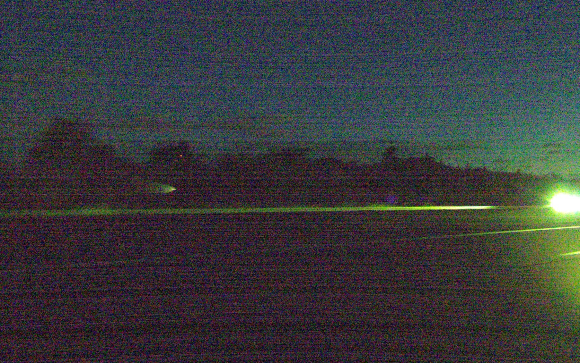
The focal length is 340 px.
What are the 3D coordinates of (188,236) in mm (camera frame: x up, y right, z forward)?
(-1498, -2867, 9694)

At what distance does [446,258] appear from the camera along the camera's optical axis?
7.63 m

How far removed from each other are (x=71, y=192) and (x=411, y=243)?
26064 mm

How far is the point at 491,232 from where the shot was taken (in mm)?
13013

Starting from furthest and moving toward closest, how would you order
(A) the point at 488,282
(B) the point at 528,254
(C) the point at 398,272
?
(B) the point at 528,254, (C) the point at 398,272, (A) the point at 488,282

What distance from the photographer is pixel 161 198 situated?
95.7ft

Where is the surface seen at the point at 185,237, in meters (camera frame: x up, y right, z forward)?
(-1.51, -2.93, 9.59)

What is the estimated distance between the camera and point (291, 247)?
888 centimetres

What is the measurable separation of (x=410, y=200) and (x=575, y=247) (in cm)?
3568

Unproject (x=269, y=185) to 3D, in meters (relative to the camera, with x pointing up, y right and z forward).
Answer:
(-0.37, -2.01, 34.30)

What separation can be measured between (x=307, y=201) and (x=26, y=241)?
33.5m

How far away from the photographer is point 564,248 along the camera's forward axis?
9281 mm

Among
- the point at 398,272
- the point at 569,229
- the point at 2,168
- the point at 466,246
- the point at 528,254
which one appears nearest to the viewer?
the point at 398,272

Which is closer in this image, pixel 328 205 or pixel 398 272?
pixel 398 272

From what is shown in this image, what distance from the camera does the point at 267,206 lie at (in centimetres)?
3584

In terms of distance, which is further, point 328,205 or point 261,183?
point 328,205

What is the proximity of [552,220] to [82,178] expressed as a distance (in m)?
32.9

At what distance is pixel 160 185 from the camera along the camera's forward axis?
30889 mm

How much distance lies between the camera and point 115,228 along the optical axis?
8921mm

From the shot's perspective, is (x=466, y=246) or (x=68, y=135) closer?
(x=466, y=246)

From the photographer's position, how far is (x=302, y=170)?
122 ft

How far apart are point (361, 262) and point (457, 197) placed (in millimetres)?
47632

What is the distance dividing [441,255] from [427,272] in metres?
2.05
